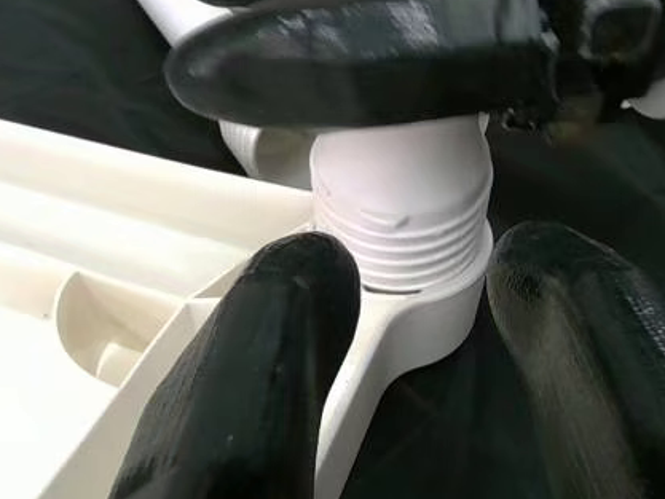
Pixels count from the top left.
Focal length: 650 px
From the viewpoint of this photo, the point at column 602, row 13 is 9.8 cm away.
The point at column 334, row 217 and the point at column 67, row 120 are 16.2 cm apart.
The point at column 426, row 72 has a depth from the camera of 10.9 cm.
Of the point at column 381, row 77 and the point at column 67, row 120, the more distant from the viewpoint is the point at column 67, row 120.
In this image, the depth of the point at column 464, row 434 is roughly 15.8 cm.
